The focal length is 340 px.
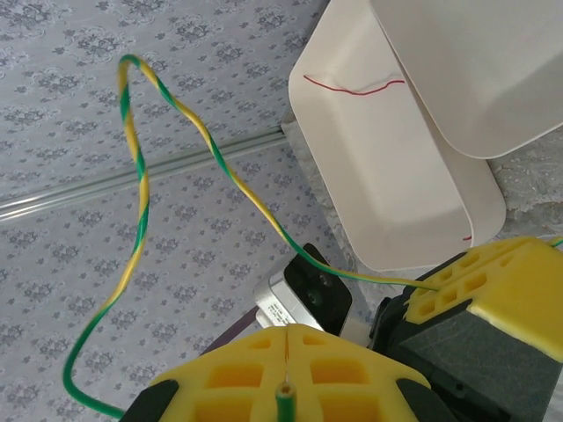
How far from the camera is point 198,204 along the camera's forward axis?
2.684ft

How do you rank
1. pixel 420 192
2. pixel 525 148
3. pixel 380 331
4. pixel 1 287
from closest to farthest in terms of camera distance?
pixel 380 331 < pixel 525 148 < pixel 420 192 < pixel 1 287

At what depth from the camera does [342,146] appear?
62.1cm

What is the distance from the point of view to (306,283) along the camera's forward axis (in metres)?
0.178

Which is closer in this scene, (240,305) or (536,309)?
(536,309)

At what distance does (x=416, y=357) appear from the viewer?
14.2cm

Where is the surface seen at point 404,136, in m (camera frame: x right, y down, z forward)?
(0.179, -0.110, 0.505)

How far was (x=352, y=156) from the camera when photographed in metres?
0.619

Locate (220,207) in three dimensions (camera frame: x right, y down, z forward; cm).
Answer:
(-15.0, -0.8, 82.9)

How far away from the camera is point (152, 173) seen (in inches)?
31.53

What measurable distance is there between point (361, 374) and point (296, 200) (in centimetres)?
82.2

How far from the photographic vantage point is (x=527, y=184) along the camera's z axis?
372mm

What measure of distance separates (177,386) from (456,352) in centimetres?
11.6

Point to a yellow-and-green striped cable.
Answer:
[186,111]

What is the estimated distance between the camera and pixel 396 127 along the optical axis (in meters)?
0.513

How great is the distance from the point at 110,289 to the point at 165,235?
15.9 cm

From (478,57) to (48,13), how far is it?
1.588 feet

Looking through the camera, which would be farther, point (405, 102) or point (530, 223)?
point (405, 102)
